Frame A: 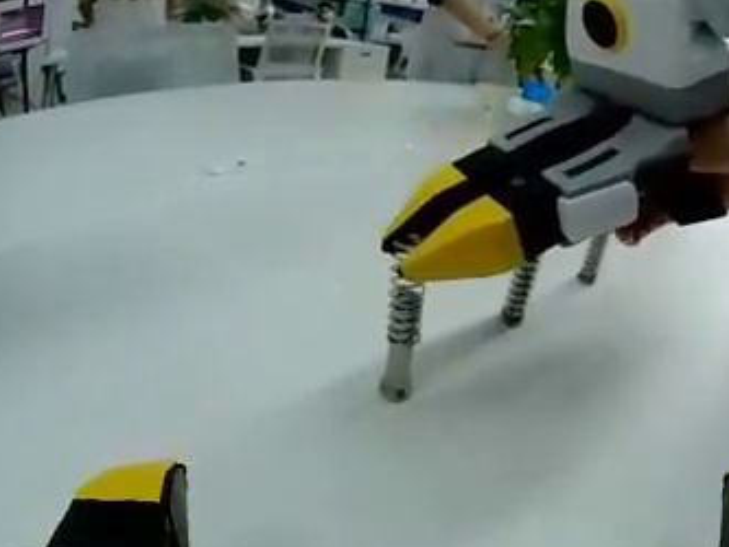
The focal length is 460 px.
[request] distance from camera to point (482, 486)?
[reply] approx. 18.3 centimeters
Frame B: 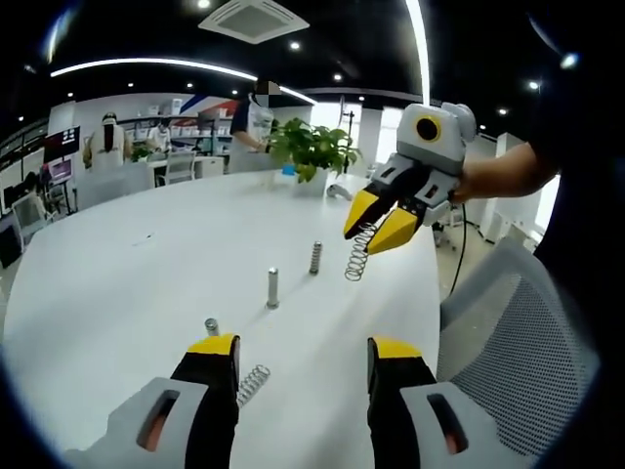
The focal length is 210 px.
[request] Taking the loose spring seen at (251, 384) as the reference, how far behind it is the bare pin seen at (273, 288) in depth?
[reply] approx. 9.5 centimeters
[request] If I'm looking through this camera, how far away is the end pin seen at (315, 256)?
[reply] approx. 33.5 centimeters
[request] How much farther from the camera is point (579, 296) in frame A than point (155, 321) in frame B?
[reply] 13.4 centimeters
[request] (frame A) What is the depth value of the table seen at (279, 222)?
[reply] approx. 39.7 centimeters
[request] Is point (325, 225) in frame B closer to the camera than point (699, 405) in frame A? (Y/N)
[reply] N
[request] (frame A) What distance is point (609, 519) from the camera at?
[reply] approx. 16.2 centimeters
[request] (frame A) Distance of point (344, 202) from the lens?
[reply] approx. 44.7 centimeters
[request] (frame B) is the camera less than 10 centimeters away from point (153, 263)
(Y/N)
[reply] N
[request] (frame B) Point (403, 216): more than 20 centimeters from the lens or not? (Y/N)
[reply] N
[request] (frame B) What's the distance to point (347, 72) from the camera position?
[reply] approx. 337.1 centimeters
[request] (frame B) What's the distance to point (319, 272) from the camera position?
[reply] approx. 35.4 centimeters
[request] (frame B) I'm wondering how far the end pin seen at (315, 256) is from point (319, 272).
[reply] approx. 3.5 centimeters
